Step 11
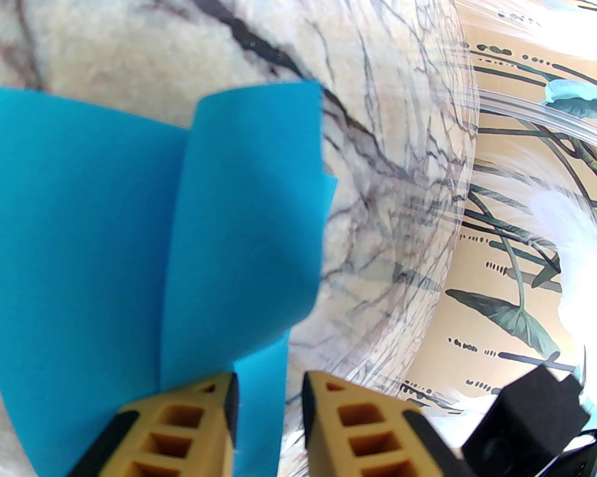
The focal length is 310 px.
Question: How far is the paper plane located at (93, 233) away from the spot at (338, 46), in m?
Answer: That's roughly 0.09 m.

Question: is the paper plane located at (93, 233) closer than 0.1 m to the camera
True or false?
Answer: true

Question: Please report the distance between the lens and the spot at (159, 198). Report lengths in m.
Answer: Approximately 0.06 m.

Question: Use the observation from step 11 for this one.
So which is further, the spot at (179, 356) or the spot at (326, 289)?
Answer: It would be the spot at (326, 289).

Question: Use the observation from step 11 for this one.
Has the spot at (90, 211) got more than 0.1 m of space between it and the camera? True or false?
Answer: false

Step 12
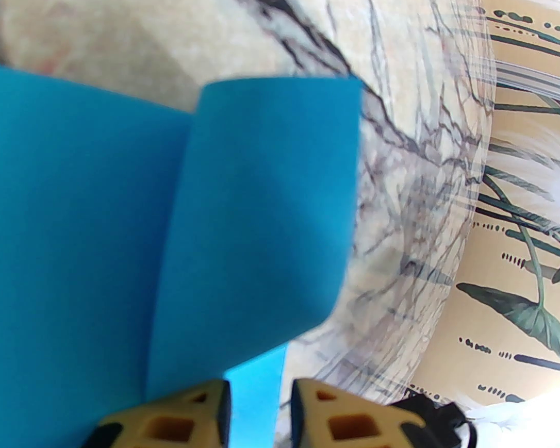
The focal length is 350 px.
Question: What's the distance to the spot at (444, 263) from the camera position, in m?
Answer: I'd say 0.37 m.

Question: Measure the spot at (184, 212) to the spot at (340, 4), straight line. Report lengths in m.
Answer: Around 0.07 m.

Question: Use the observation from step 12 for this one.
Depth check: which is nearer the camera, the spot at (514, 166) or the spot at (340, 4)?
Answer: It looks like the spot at (340, 4) is nearer.

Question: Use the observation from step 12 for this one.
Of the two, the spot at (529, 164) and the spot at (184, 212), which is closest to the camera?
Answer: The closer one is the spot at (184, 212).

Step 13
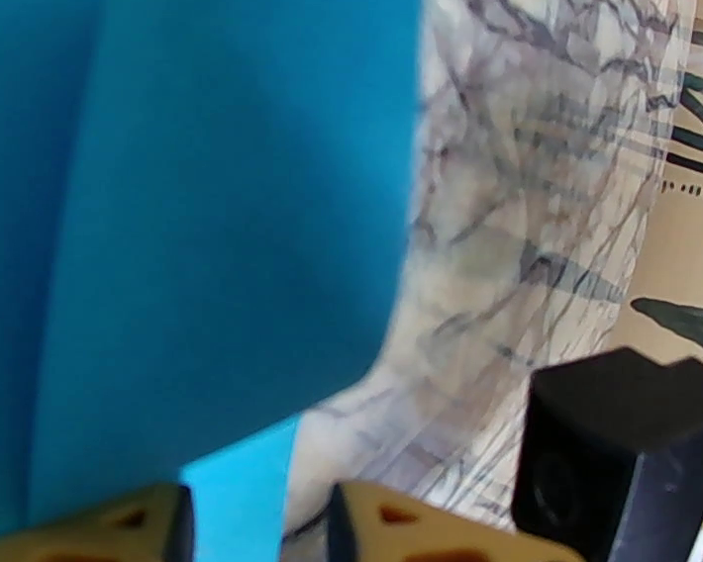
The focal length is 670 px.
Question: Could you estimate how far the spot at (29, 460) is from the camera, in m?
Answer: Maybe 0.07 m.

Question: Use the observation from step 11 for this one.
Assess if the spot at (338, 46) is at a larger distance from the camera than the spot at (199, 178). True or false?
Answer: true

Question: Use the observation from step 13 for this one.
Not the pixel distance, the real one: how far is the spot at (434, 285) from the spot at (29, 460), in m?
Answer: That's roughly 0.10 m.

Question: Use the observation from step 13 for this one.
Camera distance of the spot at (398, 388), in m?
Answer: That's 0.16 m.

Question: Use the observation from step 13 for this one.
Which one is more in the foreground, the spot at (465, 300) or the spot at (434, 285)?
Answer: The spot at (434, 285) is nearer.

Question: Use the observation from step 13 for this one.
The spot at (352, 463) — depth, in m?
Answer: Roughly 0.15 m from the viewpoint.

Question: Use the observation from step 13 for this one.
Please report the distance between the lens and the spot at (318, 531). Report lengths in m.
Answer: I'd estimate 0.15 m.

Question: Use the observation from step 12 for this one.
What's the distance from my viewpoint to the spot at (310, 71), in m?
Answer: It's roughly 0.08 m from the lens.

